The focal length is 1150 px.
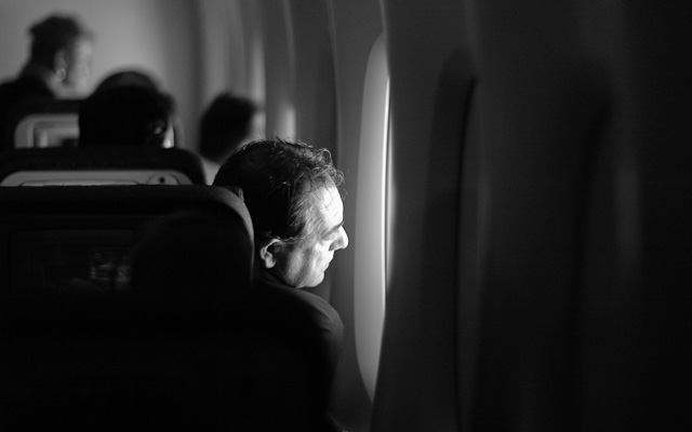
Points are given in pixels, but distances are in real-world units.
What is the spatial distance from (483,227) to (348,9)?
165cm

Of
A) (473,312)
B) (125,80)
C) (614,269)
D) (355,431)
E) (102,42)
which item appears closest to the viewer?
(614,269)

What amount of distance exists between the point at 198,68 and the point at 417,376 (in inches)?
403

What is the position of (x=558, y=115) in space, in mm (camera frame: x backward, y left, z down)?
(-1893, -349, -166)

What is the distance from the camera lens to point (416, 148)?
108 inches

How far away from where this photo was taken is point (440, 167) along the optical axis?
8.75 ft

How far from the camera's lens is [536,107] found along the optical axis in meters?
1.96

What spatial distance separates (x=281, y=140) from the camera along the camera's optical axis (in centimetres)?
261

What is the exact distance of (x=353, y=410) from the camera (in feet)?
12.0

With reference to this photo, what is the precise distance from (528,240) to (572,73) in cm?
33

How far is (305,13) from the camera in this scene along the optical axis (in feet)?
16.0

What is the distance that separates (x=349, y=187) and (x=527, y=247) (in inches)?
69.1

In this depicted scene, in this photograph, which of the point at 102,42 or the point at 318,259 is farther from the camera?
the point at 102,42

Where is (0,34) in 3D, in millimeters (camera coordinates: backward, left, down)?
(-12633, 3788, -1998)

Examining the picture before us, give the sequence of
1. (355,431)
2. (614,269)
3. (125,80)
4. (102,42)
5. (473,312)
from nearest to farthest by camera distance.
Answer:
(614,269), (473,312), (355,431), (125,80), (102,42)

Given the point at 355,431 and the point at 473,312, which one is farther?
the point at 355,431

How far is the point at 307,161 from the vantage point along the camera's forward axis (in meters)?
2.48

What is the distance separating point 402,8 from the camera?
272 cm

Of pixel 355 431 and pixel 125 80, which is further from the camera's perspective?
pixel 125 80

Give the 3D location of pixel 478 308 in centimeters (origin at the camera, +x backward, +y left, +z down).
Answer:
(-225, -26, 18)

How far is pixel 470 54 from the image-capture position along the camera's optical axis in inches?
97.9

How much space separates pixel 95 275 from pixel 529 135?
2.58 ft

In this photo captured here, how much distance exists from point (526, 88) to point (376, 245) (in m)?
1.77
